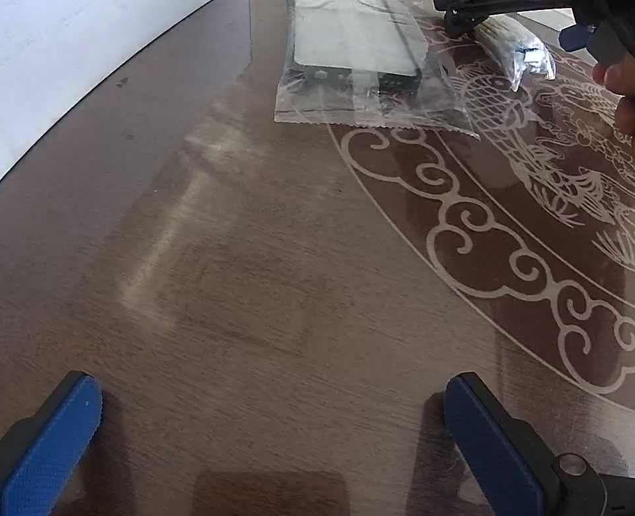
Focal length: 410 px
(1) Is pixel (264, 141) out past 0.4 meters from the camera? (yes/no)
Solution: no
